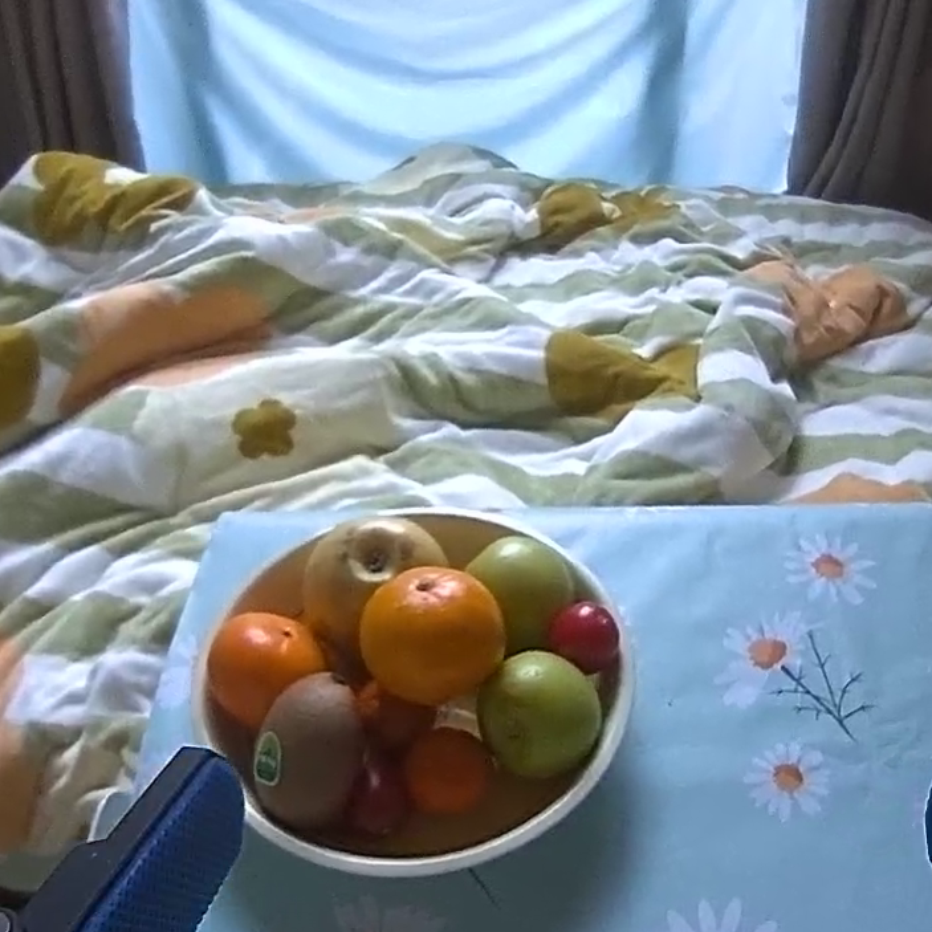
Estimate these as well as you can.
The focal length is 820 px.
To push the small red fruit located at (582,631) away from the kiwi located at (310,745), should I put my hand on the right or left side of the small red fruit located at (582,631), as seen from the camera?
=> left
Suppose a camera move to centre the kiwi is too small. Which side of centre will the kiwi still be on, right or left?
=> left
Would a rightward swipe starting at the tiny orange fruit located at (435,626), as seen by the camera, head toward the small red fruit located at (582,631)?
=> yes
